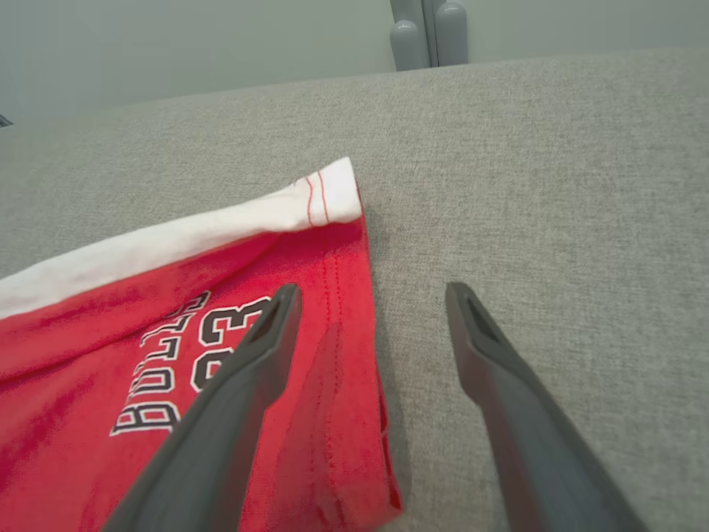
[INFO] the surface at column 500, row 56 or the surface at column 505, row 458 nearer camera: the surface at column 505, row 458
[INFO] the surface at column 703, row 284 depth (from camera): 10.8 centimeters
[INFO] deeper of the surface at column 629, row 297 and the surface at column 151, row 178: the surface at column 151, row 178
